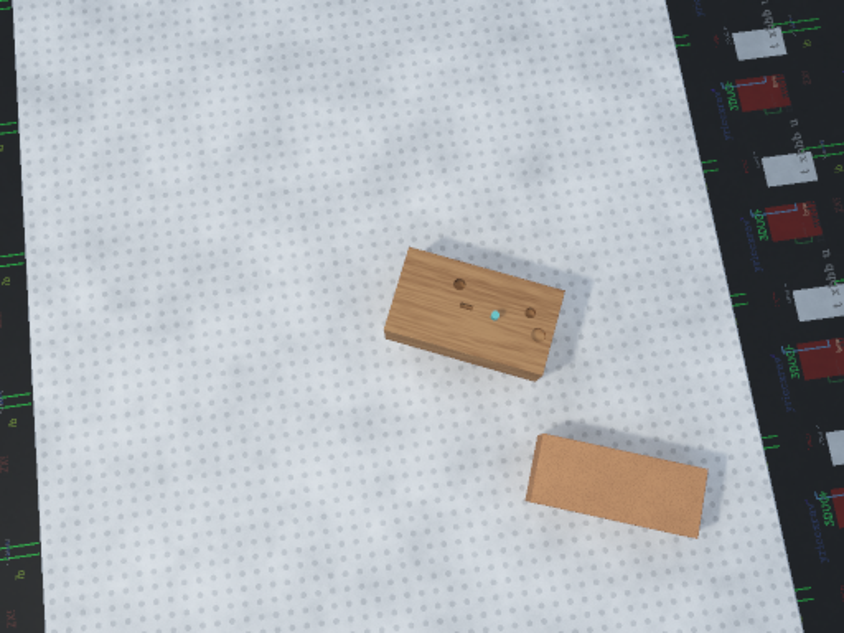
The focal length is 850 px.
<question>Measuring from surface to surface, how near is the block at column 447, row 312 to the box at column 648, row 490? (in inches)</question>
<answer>1.9</answer>
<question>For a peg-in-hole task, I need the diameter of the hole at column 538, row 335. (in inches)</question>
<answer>0.5</answer>
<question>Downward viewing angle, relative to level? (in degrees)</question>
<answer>79</answer>
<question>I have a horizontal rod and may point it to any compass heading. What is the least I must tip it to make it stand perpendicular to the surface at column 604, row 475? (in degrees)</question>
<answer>90</answer>
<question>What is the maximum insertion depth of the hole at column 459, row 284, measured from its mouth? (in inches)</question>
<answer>0.4</answer>
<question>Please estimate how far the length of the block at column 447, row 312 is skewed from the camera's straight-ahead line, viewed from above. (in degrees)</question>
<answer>75</answer>
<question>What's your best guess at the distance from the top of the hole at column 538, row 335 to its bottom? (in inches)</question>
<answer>0.2</answer>
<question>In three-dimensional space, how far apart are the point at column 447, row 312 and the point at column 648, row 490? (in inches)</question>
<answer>9.1</answer>
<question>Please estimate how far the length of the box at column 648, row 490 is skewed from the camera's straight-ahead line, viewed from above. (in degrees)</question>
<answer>79</answer>
